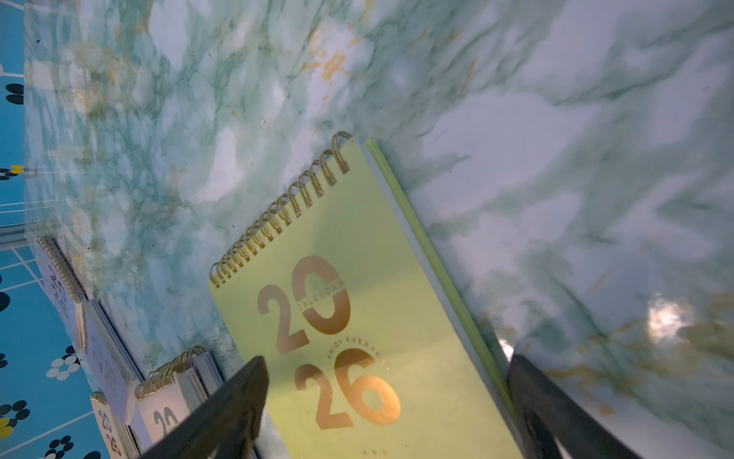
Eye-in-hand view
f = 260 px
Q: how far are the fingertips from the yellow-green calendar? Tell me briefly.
My estimate: 1.6 inches.
